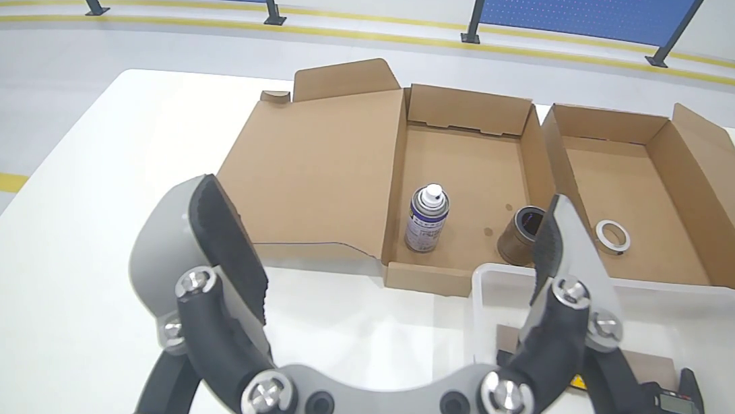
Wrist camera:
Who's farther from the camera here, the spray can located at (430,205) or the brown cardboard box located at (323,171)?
brown cardboard box
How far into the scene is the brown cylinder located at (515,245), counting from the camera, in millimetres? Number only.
395
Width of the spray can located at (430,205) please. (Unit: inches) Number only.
1.6
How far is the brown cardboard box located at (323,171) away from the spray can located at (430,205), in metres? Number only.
0.173
